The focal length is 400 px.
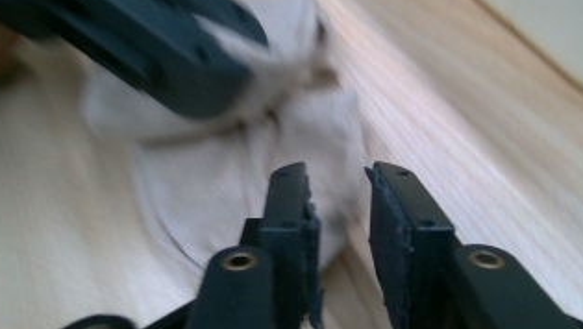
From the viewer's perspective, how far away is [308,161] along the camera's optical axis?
125mm

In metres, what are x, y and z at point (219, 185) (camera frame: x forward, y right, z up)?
(0.127, -0.022, -0.007)

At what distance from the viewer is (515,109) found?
0.448 feet

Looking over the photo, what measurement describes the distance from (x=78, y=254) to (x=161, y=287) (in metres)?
0.034

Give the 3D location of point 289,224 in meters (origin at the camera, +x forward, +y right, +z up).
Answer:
(0.069, 0.000, -0.010)

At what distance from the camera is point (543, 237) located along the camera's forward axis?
0.115m

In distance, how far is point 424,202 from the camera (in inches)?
2.99

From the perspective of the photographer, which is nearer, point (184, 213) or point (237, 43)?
point (237, 43)

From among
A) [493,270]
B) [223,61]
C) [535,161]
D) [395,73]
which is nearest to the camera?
[493,270]

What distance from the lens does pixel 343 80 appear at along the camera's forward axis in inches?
6.07

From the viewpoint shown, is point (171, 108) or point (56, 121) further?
point (56, 121)

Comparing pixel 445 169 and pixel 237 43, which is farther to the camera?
pixel 445 169

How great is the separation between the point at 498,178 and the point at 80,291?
0.454ft

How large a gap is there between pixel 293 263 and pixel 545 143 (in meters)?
0.106

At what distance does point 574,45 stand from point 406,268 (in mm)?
108

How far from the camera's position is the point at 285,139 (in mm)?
132

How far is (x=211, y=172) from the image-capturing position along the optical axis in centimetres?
13.2

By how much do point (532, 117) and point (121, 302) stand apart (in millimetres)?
148

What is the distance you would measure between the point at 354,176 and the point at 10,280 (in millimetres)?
119

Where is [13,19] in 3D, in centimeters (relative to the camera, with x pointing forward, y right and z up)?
(8.8, -6.0, 3.1)

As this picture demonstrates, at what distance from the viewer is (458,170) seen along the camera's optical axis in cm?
12.9

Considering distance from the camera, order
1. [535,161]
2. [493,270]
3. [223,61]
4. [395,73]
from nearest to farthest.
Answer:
[493,270] → [223,61] → [535,161] → [395,73]

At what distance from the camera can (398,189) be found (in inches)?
3.21
